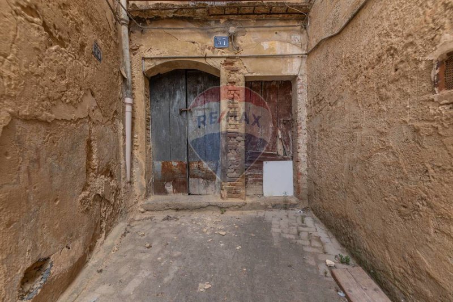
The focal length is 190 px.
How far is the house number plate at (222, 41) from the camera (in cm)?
311.3
